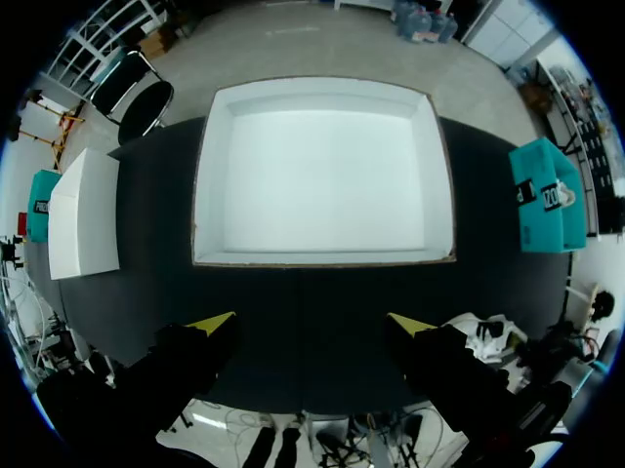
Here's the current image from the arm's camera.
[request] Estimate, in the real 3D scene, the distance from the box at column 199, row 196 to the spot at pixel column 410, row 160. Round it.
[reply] Approx. 0.37 m.
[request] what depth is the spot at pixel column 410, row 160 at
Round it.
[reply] Approx. 0.35 m.
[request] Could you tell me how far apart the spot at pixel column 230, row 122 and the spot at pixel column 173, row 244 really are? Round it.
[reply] Approx. 0.27 m.
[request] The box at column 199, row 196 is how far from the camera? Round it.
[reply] Approx. 0.25 m.
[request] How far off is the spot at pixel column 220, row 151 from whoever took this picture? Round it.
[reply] Approx. 0.31 m.
